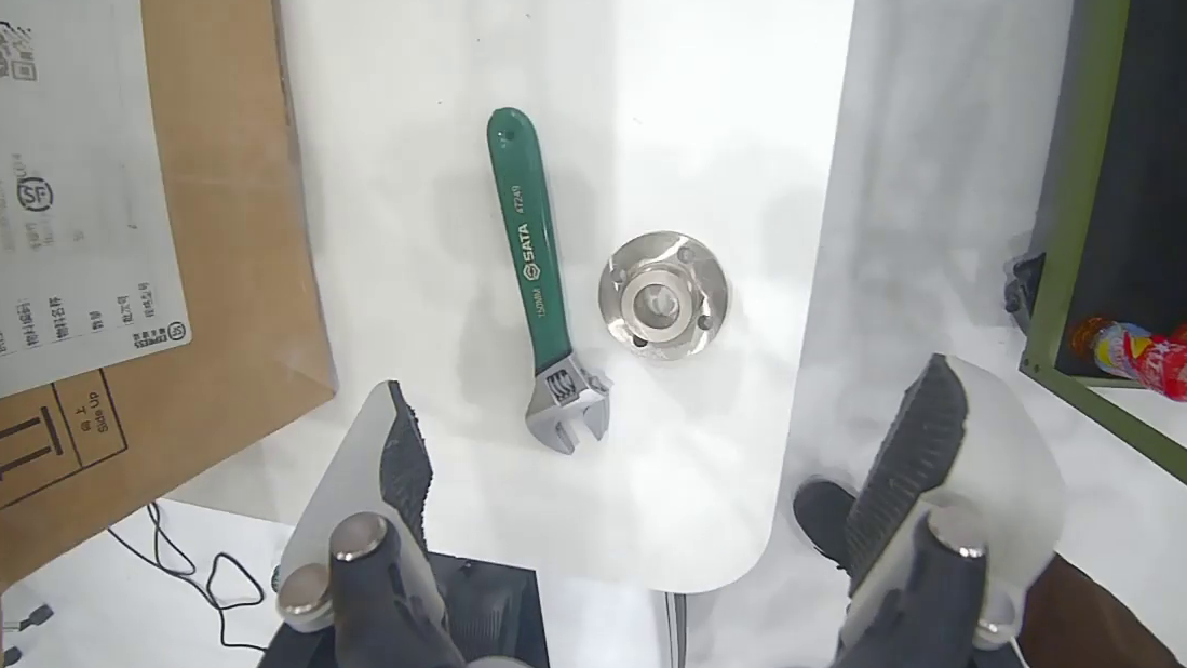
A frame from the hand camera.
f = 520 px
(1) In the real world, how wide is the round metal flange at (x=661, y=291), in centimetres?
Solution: Around 5.8 cm, I'd say.
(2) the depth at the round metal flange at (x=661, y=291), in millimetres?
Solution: Depth: 225 mm.
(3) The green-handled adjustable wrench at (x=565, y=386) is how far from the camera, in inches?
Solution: Estimated at 9.6 in.
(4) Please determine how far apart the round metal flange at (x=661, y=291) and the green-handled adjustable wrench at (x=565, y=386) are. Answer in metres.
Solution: Straight line: 0.064 m.
